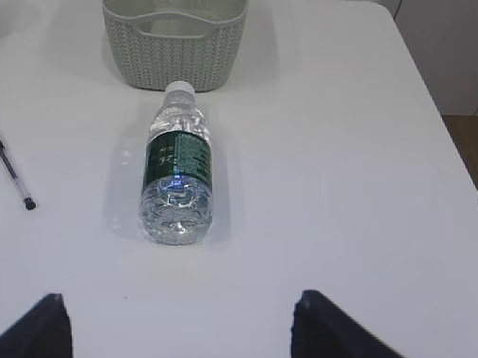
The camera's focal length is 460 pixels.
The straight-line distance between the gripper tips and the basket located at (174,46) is 39.9 cm.
